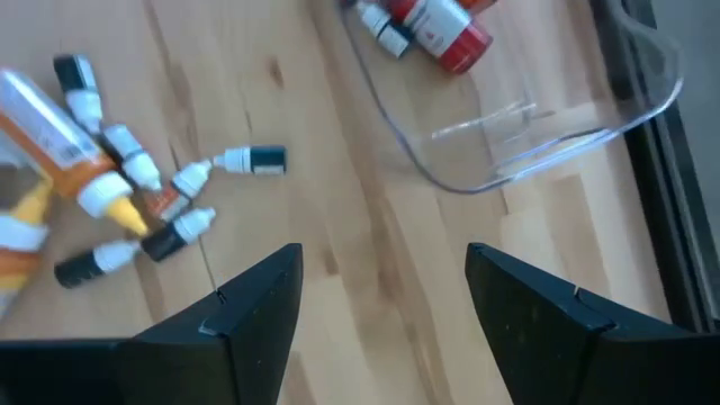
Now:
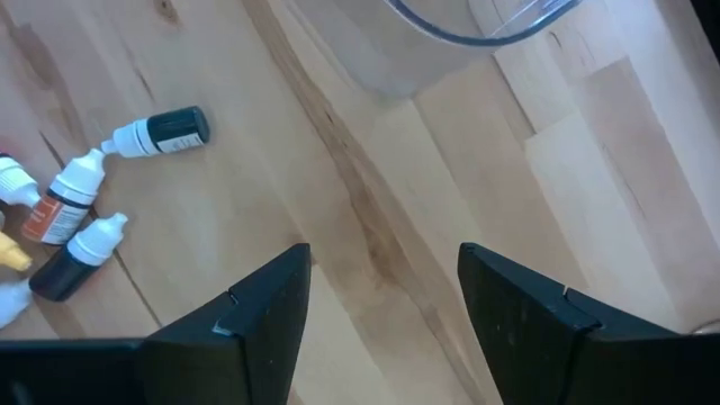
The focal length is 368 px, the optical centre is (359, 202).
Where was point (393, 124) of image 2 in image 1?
[412, 187]
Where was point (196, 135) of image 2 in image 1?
[281, 167]
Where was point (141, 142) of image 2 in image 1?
[243, 163]
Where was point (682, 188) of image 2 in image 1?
[602, 274]
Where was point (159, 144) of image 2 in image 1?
[254, 167]
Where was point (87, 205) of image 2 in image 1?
[190, 197]
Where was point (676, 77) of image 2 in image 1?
[610, 195]
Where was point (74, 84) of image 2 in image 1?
[200, 112]
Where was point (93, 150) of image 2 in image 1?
[206, 160]
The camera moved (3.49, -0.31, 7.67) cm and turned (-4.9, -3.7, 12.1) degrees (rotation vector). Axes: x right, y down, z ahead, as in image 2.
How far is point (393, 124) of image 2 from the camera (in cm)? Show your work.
Match in image 1: (412, 187)
Lens distortion: small
Without the rotation = (412, 187) rotated by (4.9, 3.7, -12.1) degrees = (429, 142)
Shift in x = 429 - 393 = 36 px
Pixels from centre = 429 - 359 = 70 px
Depth = (focal length * move right - pixels from centre * move ahead) / shift = (368 * 3.49 - 70 * 7.67) / 36 = (1284.32 - 536.9) / 36 = 747.42 / 36 = 20.8 cm
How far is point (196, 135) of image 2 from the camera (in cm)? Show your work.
Match in image 1: (281, 167)
Lens distortion: small
Without the rotation = (281, 167) rotated by (4.9, 3.7, -12.1) degrees = (296, 150)
Shift in x = 296 - 196 = 100 px
Pixels from centre = 296 - 359 = -63 px
Depth = (focal length * move right - pixels from centre * move ahead) / shift = (368 * 3.49 - (-63) * 7.67) / 100 = (1284.32 - (-483.21)) / 100 = 1767.53 / 100 = 17.7 cm
